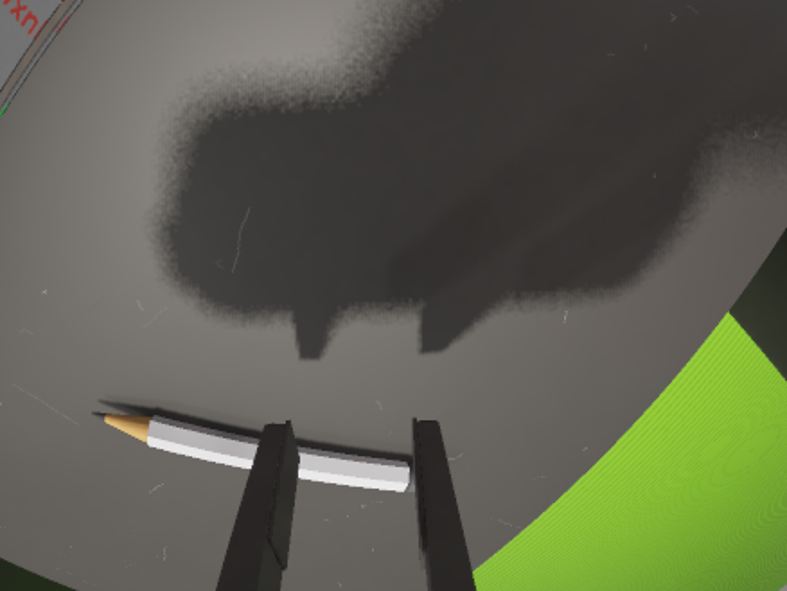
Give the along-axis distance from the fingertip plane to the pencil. approximately 0.9 inches
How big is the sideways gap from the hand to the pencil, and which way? 1.4 inches to the left
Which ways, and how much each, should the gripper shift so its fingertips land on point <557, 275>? 2.1 inches to the right, 0.9 inches up and 1.2 inches forward
